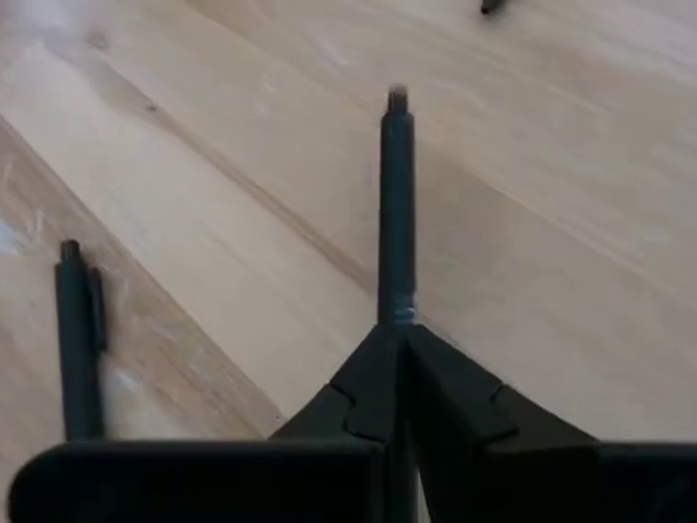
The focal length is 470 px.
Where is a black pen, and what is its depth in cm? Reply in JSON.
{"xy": [79, 284], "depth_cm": 15.2}
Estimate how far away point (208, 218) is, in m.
0.160
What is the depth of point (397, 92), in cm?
16.9
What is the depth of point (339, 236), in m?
0.150
